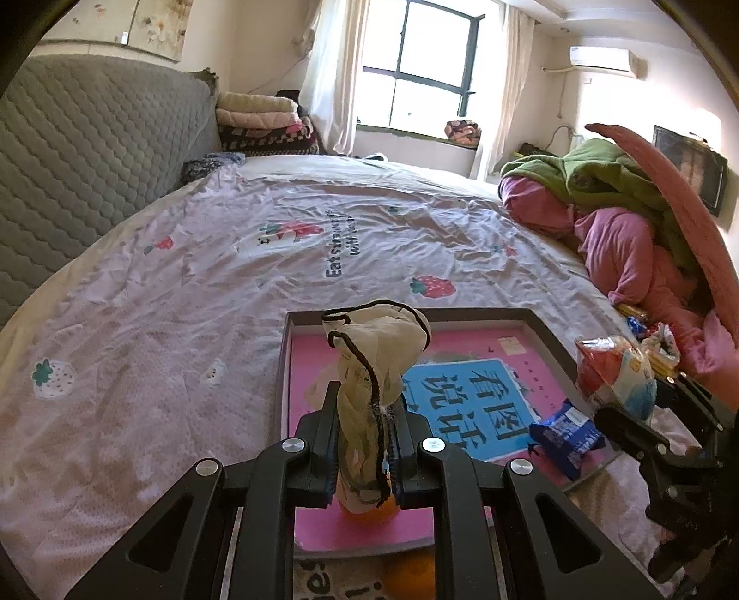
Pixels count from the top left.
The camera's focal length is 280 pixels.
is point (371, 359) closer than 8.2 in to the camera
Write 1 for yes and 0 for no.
1
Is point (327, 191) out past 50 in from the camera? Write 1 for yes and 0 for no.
0
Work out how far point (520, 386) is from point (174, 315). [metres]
0.395 m
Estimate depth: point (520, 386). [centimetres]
26.5 cm
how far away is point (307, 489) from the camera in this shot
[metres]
0.068 m
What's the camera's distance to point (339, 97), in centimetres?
187.8 cm
